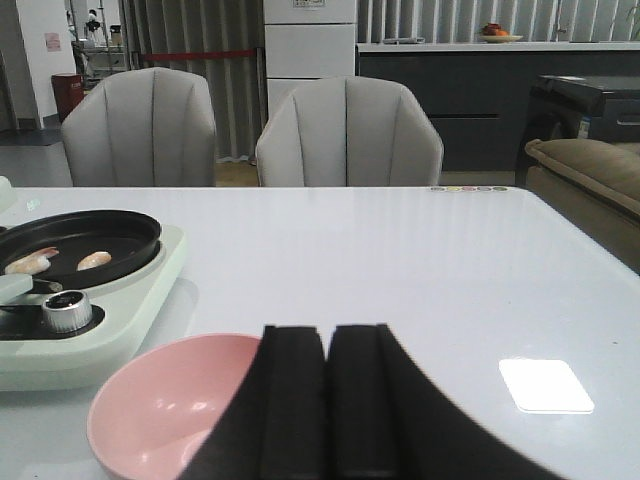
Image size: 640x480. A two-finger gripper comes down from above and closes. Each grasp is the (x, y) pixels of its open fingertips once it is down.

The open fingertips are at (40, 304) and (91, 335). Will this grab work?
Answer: Yes

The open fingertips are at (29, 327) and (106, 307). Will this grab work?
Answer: Yes

